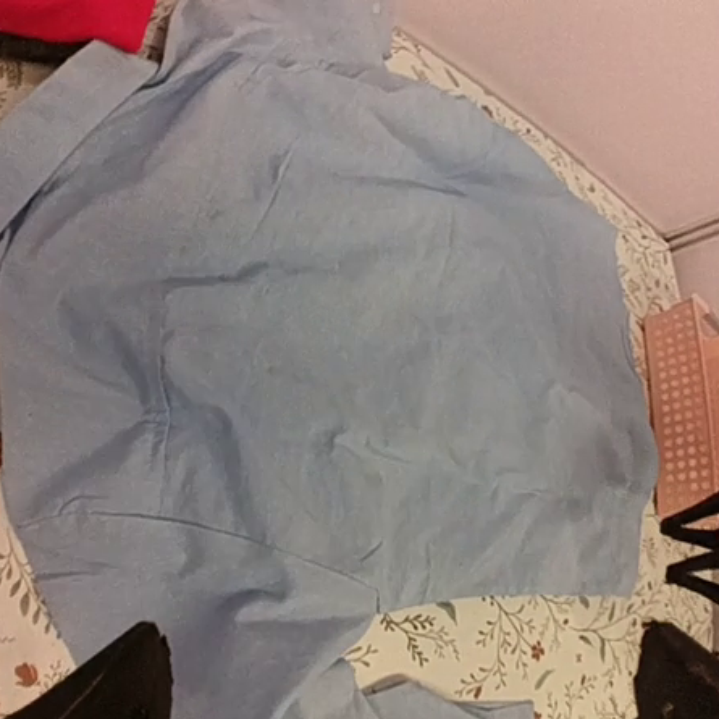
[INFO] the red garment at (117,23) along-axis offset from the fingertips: 227 millimeters
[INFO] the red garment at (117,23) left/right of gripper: Left
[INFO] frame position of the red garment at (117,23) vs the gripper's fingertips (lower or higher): Higher
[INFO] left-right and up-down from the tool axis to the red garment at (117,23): Left 155 millimeters, then up 164 millimeters
